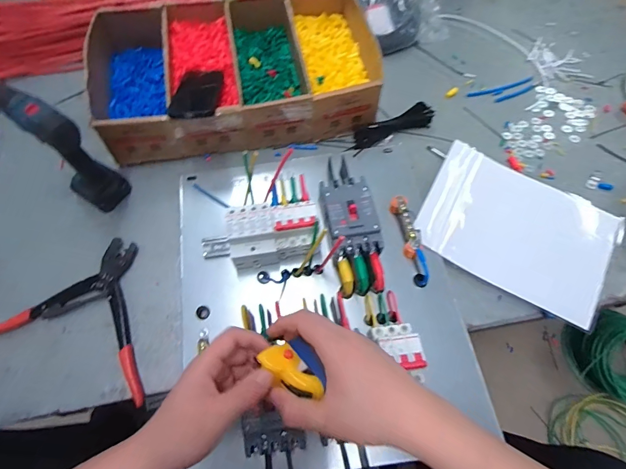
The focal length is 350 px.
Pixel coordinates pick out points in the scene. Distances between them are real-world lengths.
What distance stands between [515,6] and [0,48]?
3.963 feet

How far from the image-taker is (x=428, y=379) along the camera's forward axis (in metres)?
0.55

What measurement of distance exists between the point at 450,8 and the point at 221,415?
1007 millimetres

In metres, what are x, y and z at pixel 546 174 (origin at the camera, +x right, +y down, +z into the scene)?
(0.438, -0.115, 0.720)

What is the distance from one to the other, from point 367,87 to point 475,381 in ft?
1.64

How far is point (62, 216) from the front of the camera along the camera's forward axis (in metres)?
0.58

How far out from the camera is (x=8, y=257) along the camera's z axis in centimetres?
53.7

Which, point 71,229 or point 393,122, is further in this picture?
point 393,122

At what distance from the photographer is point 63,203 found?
588 millimetres

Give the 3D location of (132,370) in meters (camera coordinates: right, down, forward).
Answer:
(-0.267, 0.201, 0.496)

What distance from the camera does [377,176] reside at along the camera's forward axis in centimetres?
65.3

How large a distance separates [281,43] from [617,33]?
31.13 inches

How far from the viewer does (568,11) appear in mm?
935

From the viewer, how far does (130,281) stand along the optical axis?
1.829ft

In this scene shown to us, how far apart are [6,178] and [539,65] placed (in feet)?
3.67

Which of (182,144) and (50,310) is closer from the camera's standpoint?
(50,310)

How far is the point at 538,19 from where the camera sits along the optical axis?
918mm

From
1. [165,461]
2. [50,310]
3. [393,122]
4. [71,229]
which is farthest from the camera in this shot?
[393,122]

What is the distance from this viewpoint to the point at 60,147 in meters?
0.47

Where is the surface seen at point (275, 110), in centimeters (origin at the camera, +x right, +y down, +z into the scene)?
(-6.8, -21.6, 61.4)

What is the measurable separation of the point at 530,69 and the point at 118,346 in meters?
0.99

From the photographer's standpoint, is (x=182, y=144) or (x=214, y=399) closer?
(x=214, y=399)

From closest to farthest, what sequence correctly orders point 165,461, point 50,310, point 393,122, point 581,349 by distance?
point 165,461 < point 50,310 < point 393,122 < point 581,349
